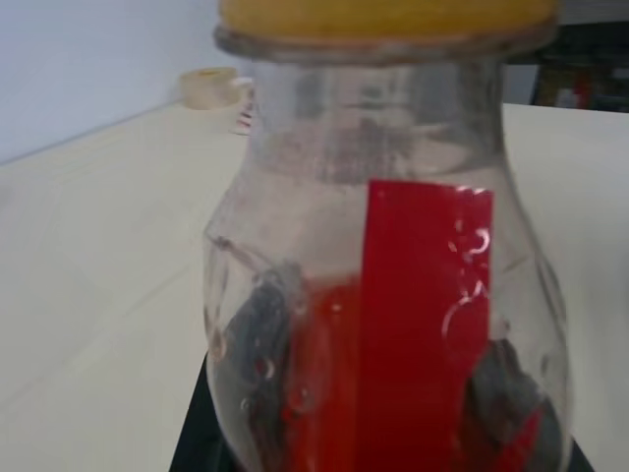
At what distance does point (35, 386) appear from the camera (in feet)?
0.778

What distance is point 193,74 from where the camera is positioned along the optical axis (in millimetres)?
733

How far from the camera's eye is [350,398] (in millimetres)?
82

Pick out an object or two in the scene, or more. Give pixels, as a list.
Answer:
- small clear plastic bottle (388, 295)
- bright red translucent drink (334, 392)

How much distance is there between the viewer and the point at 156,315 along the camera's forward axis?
0.280 m

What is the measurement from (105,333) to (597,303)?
338 millimetres

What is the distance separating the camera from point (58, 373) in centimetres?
24.4

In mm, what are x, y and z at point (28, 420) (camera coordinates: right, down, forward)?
(-166, 104, 219)

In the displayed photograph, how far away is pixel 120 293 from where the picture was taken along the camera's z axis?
304 millimetres

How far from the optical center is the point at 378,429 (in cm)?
6.3

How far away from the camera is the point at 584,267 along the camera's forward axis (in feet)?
0.938

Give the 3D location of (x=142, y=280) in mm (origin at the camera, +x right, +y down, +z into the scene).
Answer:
(-142, 34, 315)
